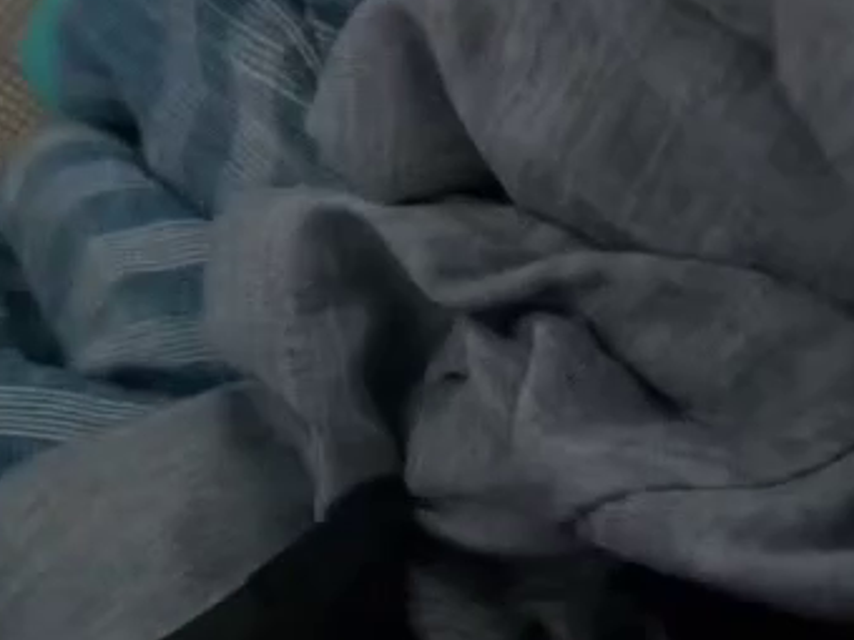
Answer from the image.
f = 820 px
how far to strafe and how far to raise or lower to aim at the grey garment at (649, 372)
right: 1.1 centimeters and up: 2.6 centimeters
